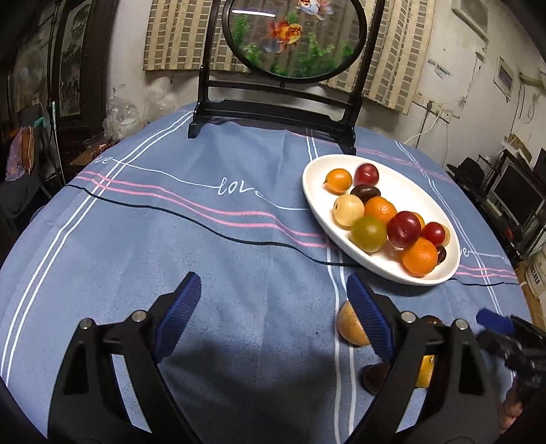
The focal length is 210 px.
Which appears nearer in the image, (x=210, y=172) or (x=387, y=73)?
(x=210, y=172)

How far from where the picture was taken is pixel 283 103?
0.991 meters

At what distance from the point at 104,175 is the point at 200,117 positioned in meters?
0.243

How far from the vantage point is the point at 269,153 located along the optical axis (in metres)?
0.340

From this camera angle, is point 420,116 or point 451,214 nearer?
point 451,214

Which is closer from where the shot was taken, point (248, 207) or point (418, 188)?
point (248, 207)

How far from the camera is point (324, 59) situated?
1.125ft

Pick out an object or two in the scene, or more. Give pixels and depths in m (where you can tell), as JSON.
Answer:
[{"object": "round goldfish panel", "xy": [296, 40], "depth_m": 0.315}, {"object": "thin black cable", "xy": [203, 225]}, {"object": "tan fruit", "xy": [346, 324], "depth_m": 0.137}, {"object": "white plate", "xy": [375, 268], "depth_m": 0.171}]

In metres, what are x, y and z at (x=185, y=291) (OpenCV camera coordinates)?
(-0.042, 0.036, 0.091)

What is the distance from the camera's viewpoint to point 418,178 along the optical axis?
0.405 metres

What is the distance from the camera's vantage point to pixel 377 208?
0.719ft

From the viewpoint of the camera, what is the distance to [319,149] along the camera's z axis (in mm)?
428

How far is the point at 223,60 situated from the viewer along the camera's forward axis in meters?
0.759

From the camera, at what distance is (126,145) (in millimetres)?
282

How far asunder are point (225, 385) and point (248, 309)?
0.207 ft

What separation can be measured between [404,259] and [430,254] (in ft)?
0.100

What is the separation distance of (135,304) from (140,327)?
3.83 inches

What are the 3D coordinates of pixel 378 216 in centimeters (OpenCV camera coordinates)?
(11.8, -0.1, 21.6)
